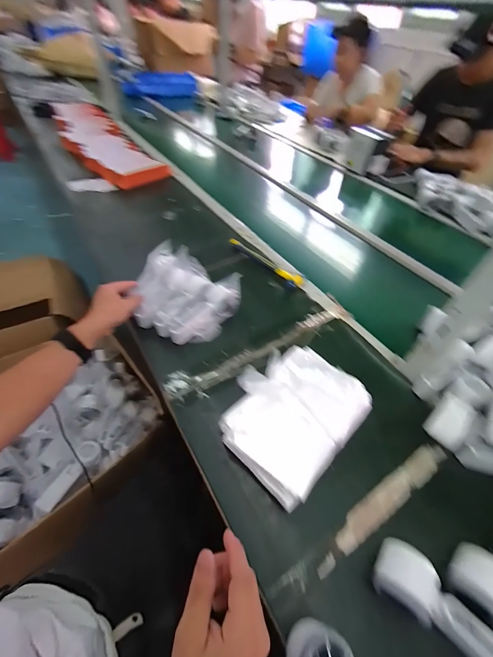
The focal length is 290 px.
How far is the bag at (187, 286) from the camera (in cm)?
61.8
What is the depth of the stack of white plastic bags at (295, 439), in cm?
47.4
